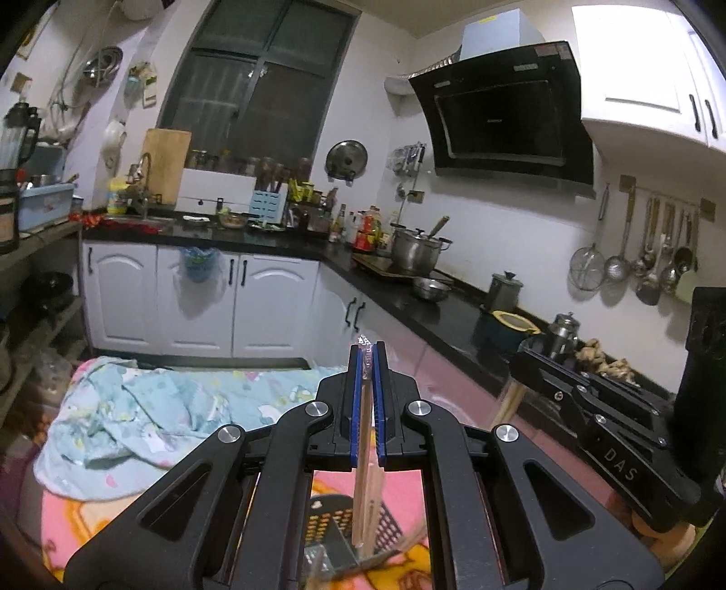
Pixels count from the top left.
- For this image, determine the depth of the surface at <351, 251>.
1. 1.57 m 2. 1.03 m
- 1
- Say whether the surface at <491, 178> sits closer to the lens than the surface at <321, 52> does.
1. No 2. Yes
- 2
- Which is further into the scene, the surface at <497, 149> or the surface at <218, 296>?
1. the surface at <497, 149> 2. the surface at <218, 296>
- 2
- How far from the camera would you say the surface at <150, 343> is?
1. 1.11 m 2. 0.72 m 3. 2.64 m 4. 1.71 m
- 1
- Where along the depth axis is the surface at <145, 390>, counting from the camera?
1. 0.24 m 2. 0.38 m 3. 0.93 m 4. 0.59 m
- 2
